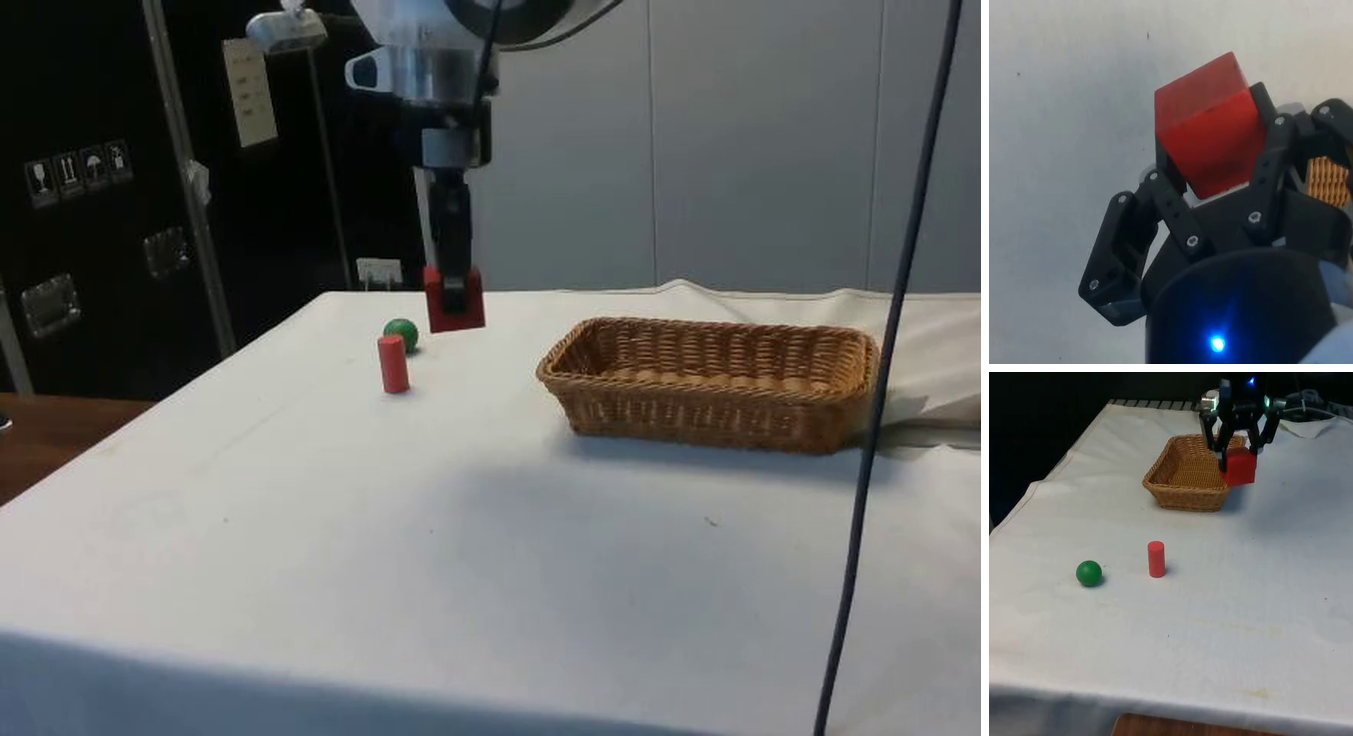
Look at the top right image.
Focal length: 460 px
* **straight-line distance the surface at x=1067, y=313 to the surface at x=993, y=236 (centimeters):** 14.2
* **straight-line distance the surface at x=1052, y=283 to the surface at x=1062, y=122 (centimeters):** 21.3
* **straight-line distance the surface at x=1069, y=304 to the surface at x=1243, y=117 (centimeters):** 43.4
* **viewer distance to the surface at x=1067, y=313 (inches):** 22.3
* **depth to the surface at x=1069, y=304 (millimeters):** 556
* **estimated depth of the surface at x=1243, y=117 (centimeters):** 18.9
